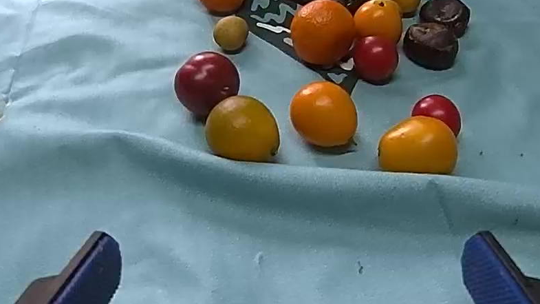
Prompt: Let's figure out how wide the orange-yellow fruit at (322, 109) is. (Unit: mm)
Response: 37 mm

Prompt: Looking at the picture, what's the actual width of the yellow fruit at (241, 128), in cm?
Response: 3.8 cm

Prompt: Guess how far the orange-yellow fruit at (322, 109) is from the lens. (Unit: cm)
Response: 22.9 cm

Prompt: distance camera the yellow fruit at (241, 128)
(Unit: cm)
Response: 21.4 cm

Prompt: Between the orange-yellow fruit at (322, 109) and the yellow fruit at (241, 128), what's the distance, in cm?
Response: 4.5 cm

